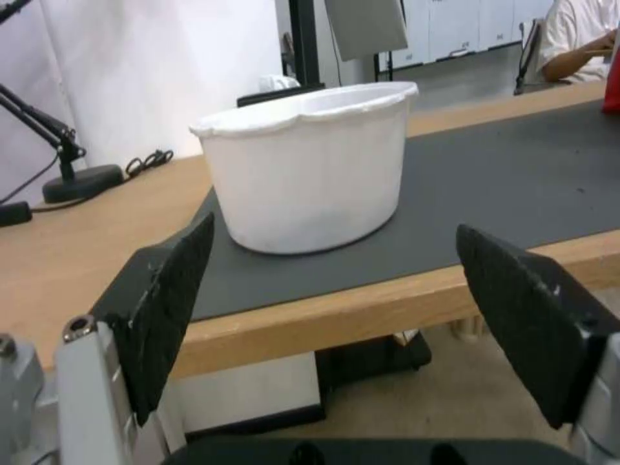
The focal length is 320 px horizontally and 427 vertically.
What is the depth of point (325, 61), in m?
2.894
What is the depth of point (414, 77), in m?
2.961
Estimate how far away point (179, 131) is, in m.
0.834
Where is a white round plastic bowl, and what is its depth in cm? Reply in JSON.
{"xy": [307, 166], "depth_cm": 26.9}
